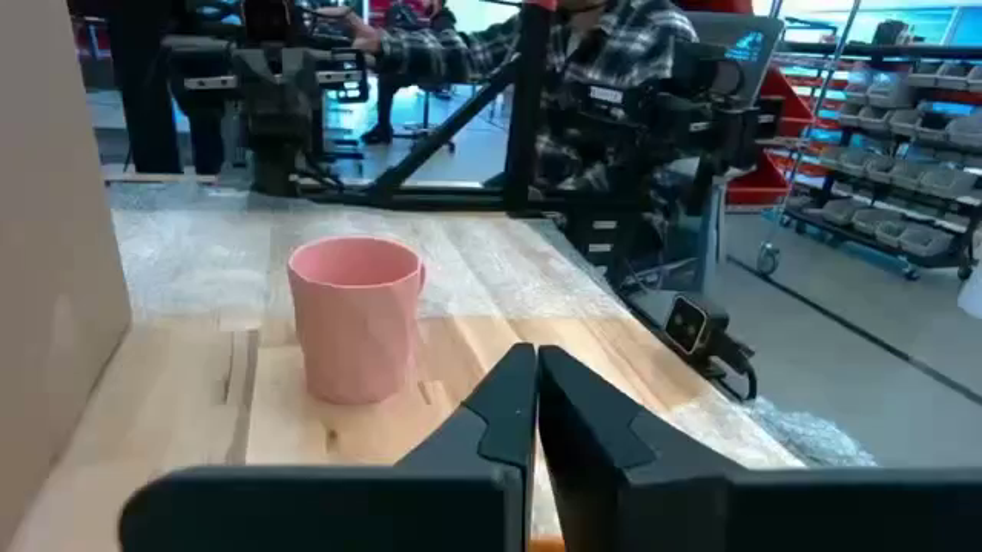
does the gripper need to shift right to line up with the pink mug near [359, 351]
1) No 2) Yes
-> 1
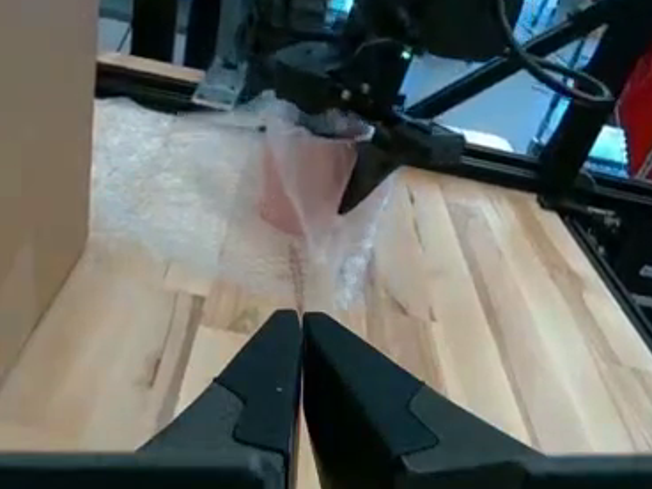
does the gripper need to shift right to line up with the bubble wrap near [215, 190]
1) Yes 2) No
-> 2
